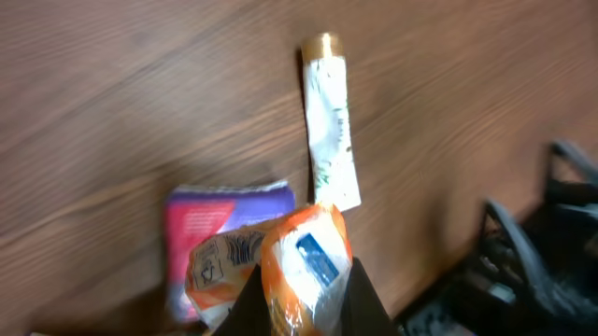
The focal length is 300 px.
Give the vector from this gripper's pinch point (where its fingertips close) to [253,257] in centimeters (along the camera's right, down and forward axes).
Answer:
(-1.4, -0.5, 0.3)

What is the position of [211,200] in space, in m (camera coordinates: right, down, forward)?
(-0.086, 0.030, 0.294)

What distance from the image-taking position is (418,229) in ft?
1.528

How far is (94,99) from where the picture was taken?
29.3 cm

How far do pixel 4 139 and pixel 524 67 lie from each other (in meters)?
0.721

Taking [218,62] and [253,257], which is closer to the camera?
[253,257]

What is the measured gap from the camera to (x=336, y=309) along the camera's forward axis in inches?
2.59

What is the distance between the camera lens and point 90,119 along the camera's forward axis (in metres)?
0.293

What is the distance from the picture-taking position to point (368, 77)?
407 mm

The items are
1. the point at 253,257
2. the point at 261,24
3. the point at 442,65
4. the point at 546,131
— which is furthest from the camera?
the point at 546,131

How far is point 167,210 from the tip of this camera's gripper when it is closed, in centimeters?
22.7

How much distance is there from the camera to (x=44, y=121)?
0.280 m

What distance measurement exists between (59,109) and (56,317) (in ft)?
0.672

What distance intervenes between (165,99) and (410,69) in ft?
1.075

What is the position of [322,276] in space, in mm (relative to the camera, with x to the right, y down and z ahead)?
(5, 26, 74)

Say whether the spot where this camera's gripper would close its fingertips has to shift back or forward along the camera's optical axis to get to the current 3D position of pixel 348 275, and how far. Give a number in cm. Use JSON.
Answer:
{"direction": "back", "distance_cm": 1.7}

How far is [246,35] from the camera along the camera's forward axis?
1.121 ft

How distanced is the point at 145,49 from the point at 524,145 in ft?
2.020

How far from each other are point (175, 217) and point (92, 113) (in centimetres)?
13.3

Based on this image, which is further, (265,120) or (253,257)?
(265,120)

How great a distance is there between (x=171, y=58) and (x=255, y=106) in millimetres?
101

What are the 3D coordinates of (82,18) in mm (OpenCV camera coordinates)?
(-206, -143, 283)

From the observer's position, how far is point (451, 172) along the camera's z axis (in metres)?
0.481

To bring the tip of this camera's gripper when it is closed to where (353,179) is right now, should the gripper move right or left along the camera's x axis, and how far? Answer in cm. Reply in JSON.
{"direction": "right", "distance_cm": 6.6}

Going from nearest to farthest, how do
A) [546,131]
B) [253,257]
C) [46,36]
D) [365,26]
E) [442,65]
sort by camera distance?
[253,257] < [46,36] < [365,26] < [442,65] < [546,131]

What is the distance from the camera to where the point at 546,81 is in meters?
0.549

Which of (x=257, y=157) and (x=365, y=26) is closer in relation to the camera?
(x=257, y=157)
